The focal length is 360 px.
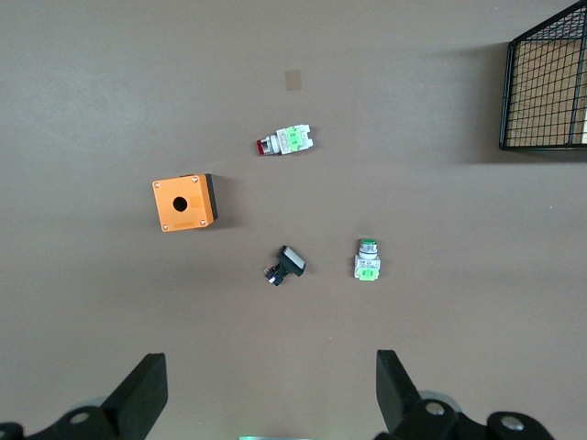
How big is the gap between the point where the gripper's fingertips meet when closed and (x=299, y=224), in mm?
427

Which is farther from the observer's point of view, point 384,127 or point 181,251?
point 181,251

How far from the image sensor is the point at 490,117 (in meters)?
0.542

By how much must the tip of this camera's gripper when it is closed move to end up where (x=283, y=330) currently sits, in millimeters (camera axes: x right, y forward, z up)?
(-11, 461, -125)

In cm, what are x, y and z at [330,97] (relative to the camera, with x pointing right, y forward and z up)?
(5.3, 54.5, 19.4)

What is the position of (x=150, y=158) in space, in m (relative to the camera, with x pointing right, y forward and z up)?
(-0.235, 0.573, 0.107)

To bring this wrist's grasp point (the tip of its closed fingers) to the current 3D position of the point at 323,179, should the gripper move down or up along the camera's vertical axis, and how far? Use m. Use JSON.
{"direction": "up", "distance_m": 0.134}

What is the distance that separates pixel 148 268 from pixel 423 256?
18.40 inches

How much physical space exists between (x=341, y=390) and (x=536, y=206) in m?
0.455

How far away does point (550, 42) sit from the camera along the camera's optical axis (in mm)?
510

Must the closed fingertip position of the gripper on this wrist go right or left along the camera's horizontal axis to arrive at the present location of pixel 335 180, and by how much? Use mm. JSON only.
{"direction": "right", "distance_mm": 73}

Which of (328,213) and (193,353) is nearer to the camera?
(328,213)

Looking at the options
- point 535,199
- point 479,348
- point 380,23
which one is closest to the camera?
point 380,23

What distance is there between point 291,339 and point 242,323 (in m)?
0.091

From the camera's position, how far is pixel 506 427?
0.305ft

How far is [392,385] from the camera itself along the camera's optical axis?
0.123 metres

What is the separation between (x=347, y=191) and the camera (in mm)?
572

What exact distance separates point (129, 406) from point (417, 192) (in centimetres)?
52.8

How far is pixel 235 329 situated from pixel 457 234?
41.1 centimetres

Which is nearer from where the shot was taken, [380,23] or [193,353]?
[380,23]

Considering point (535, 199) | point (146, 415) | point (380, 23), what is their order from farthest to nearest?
point (535, 199), point (380, 23), point (146, 415)

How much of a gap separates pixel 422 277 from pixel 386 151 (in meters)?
0.218

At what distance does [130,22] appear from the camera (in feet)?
1.750

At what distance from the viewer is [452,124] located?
0.546m

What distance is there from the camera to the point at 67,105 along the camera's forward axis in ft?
1.842

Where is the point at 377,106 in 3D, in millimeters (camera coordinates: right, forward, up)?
(125, 545, 180)

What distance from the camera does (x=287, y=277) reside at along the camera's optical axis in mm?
605
